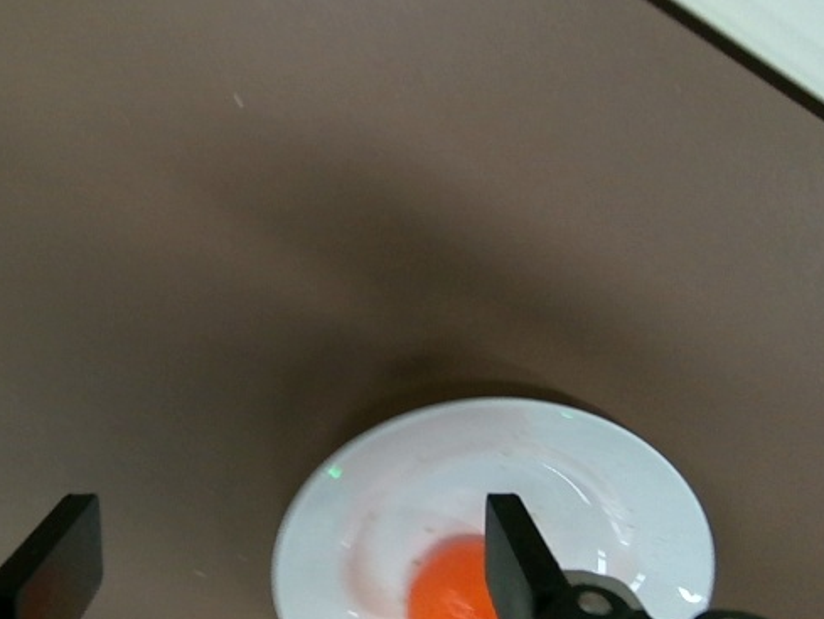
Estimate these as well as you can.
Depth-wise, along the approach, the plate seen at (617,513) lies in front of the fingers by 157 millimeters.
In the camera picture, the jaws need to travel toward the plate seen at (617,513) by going down.
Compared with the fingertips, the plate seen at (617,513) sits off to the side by 153 millimeters right.
